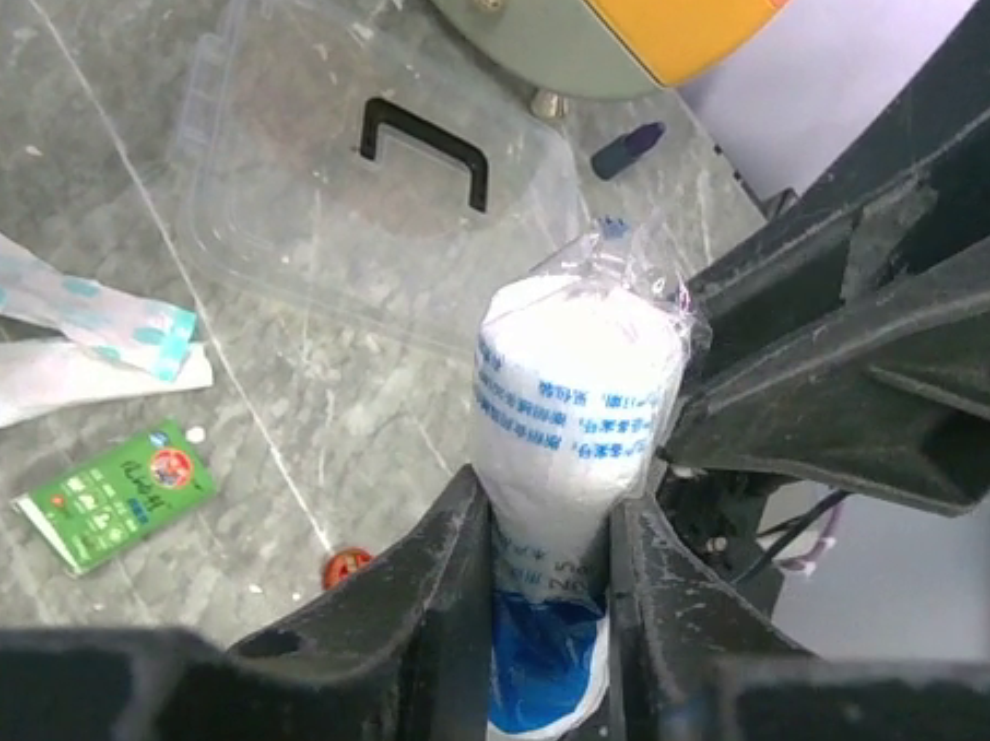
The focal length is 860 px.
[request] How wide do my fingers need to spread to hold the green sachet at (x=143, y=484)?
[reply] 1.4 in
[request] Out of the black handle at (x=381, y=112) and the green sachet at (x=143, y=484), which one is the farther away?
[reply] The black handle
